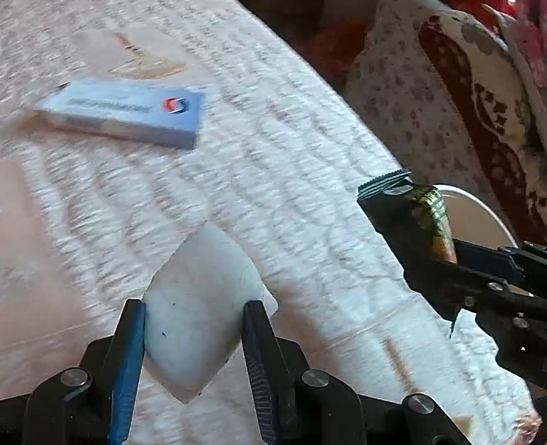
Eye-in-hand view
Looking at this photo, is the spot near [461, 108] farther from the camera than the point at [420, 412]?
yep
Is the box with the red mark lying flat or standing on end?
Lying flat
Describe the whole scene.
A pale quilted surface with a faint pattern fills most of the view, with a small blue and white box lying on it. Black gripper jaws at the bottom are around a white angular object, and another black gripper at the right holds a dark packet near a round white container. Patterned fabric is visible in the upper right background.
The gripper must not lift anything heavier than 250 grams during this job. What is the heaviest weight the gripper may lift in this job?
250 grams
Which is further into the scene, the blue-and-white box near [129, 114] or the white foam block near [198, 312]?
blue-and-white box
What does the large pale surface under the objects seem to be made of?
Quilted fabric
